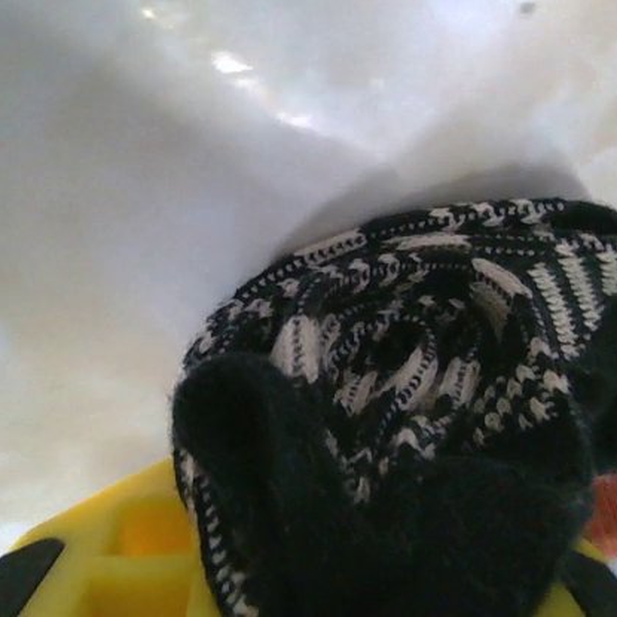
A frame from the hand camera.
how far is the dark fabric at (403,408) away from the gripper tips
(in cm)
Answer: 2.4 cm
